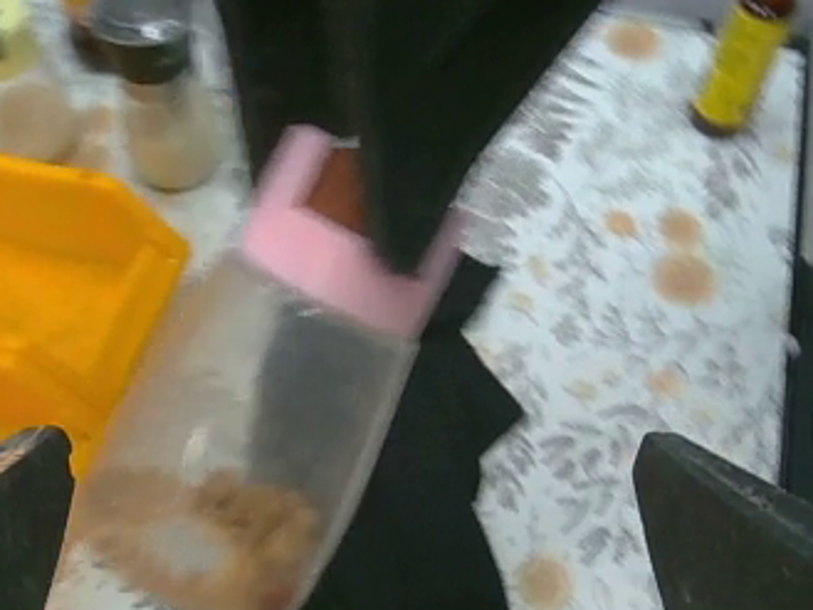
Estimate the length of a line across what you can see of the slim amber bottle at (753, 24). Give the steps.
Real size ≈ 4.0 cm
Edges: (728, 13), (787, 40)
Apparent size = sqrt((787 - 728)^2 + (40 - 13)^2) = 65 px
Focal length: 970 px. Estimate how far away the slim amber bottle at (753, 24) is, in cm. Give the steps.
Distance from the camera = focal length * real size / apparent size = 970 * 4.0 / 65 = 59.7 cm
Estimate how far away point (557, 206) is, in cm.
63.9
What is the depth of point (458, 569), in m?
0.493
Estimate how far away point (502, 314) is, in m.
0.594
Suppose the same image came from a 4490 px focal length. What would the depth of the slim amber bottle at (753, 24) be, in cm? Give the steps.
Distance from the camera = focal length * real size / apparent size = 4490 * 4.0 / 65 = 276.3 cm
